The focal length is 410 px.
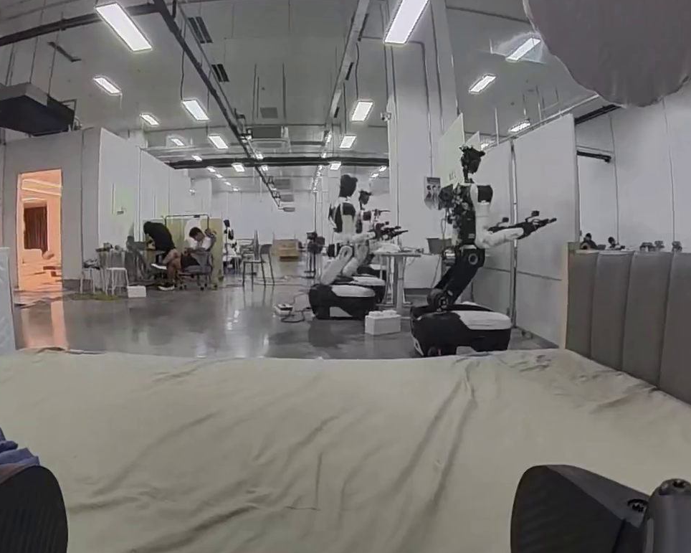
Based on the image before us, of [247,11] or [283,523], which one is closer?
[283,523]

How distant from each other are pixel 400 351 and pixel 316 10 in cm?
651.8

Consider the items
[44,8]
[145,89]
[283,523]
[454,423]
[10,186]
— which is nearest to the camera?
[283,523]

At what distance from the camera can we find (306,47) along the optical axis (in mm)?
7632

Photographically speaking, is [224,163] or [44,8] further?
[224,163]

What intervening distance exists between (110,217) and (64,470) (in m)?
7.648

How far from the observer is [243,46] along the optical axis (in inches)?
293.49

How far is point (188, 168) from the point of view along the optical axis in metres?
8.084

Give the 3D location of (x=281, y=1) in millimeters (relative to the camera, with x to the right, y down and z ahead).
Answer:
(-1005, -4992, 6279)

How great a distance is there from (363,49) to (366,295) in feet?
17.441

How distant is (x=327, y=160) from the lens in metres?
8.438

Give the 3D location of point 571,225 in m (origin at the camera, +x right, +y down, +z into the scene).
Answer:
(1.679, -0.371, 2.738)

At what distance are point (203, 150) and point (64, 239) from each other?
354.1cm

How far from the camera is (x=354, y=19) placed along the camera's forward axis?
5.520m

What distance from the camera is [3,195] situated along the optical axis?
607.4 centimetres

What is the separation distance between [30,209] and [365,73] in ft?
23.844

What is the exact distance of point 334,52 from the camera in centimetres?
780.0

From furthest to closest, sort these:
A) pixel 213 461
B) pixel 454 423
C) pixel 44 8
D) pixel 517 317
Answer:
pixel 44 8 > pixel 517 317 > pixel 454 423 > pixel 213 461

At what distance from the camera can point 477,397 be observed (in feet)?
3.036

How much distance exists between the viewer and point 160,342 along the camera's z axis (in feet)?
10.946

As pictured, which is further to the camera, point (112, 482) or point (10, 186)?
point (10, 186)

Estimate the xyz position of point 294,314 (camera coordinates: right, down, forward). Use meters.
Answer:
(-0.575, 0.431, 4.577)

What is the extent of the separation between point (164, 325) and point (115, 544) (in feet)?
13.235
